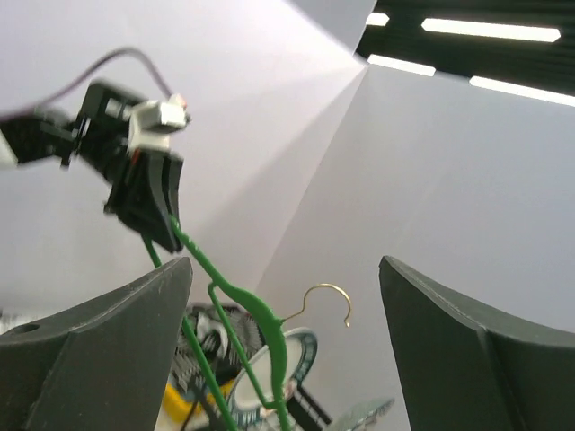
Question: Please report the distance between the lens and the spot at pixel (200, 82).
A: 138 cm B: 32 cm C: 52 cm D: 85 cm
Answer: D

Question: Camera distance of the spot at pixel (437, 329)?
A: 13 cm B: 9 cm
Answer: B

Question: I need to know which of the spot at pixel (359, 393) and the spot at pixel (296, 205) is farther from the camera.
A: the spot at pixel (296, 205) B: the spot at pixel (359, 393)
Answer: A

